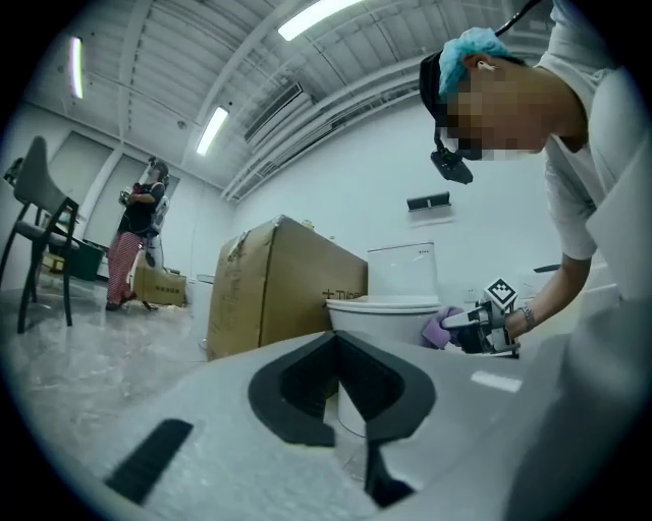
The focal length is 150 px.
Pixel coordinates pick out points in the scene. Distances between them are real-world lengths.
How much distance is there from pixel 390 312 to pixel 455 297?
2.451ft

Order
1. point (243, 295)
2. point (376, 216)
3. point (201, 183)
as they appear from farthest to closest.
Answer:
point (201, 183), point (376, 216), point (243, 295)

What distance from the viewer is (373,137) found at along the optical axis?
4.860 feet

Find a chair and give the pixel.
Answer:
(41, 233)

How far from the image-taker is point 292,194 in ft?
6.850

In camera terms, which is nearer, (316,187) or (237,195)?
(316,187)

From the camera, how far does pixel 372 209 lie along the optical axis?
1.249 meters

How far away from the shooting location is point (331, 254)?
2.085 ft

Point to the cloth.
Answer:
(438, 329)

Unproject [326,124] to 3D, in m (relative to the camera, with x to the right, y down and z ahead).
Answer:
(-0.070, -1.897, 1.822)

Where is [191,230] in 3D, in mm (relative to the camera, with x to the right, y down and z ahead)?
(-3188, -571, 2754)

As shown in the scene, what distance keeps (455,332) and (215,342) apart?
2.616ft

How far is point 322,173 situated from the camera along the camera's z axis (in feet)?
5.962

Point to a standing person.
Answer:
[139,240]

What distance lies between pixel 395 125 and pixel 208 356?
2476 mm

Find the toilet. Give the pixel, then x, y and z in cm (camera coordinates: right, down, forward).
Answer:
(392,310), at (13.5, 12.2, 31.5)

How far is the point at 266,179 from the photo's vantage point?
2907 mm

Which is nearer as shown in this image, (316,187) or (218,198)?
(316,187)

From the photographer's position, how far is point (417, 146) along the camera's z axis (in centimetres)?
113.0

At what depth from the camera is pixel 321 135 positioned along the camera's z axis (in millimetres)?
2014

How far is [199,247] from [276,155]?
2.636m
